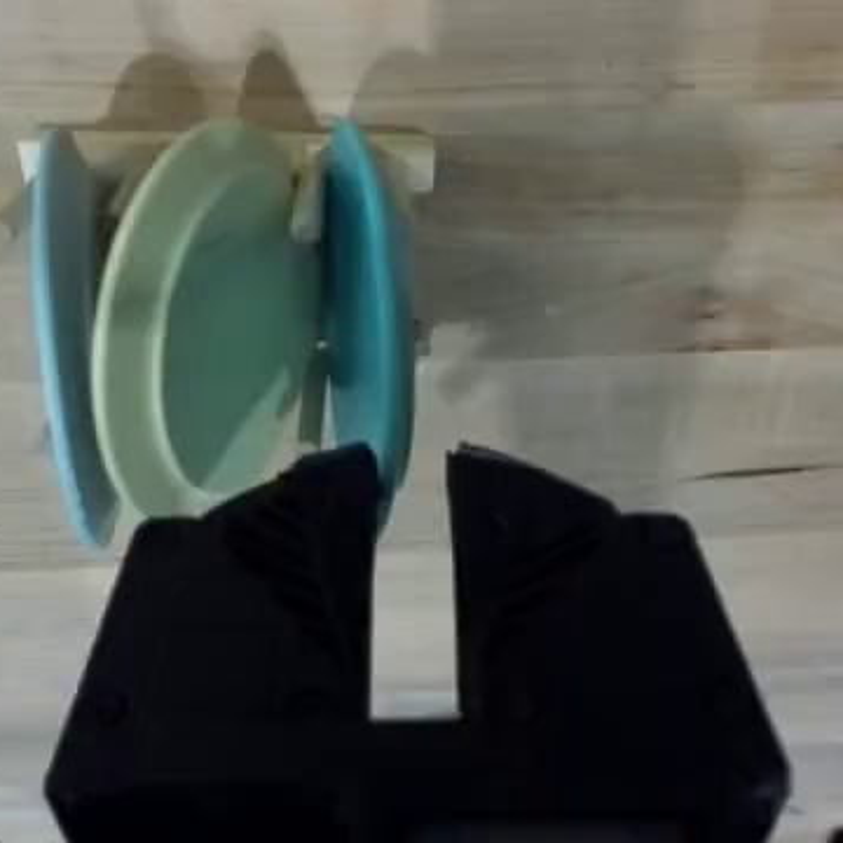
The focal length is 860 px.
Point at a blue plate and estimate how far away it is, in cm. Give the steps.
Position in the image: (64, 200)
Edges: (57, 129), (83, 538)
Apparent size = sqrt((83 - 57)**2 + (538 - 129)**2) = 410 px
Actual size ~ 10.1 cm
Distance = focal length * actual size / apparent size = 860 * 10.1 / 410 = 21.2 cm
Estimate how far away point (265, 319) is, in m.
0.238
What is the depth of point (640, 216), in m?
0.294
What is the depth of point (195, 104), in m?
0.268
